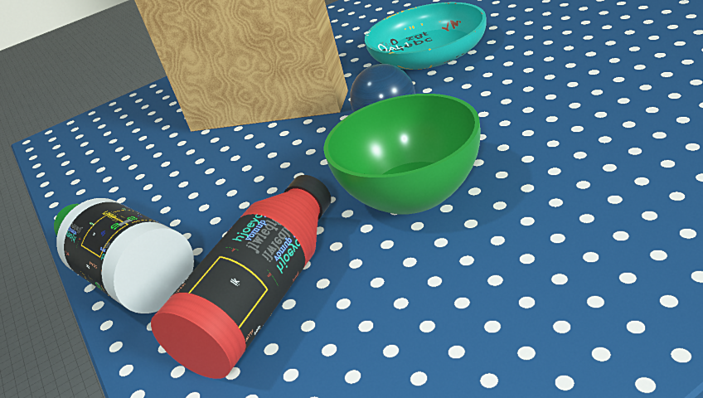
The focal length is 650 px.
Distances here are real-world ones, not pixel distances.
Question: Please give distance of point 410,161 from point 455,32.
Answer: 0.236 m.

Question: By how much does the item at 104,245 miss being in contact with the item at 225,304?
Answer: 0.029 m.

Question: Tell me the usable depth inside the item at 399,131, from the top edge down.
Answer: 0.044 m.

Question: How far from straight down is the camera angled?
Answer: 56 deg.

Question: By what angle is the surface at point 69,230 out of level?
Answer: 36 deg.

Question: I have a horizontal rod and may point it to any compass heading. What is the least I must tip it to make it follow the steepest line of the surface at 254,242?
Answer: 26 deg.

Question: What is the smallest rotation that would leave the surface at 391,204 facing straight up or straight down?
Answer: 62 deg.

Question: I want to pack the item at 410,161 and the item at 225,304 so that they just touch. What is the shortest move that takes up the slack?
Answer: 0.009 m.

